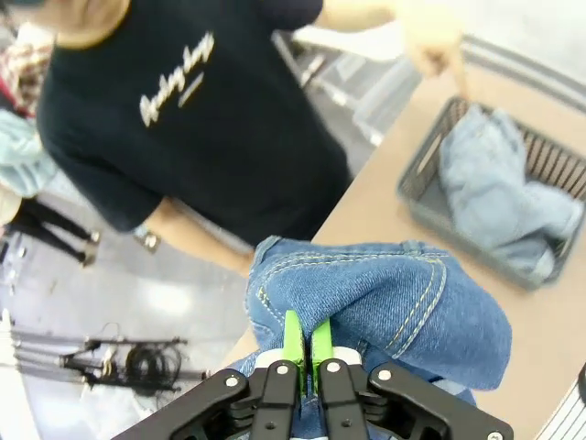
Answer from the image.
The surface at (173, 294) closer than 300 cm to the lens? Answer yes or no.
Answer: yes
